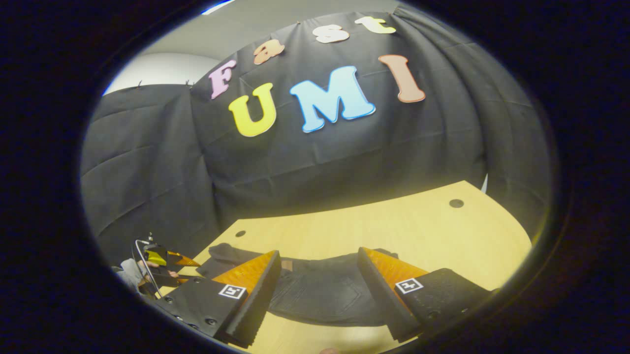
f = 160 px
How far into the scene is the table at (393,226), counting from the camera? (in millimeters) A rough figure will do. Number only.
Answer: 426
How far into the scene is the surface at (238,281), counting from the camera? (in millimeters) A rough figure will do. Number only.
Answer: 80
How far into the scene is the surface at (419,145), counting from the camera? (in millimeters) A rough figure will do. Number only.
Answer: 600
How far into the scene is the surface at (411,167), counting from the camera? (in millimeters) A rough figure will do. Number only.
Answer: 641
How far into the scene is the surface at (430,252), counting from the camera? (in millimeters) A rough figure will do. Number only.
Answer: 263
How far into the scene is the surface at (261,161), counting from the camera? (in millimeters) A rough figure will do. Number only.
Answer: 805
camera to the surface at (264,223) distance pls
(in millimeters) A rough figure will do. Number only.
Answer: 697
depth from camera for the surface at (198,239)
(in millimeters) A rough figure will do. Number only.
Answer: 896
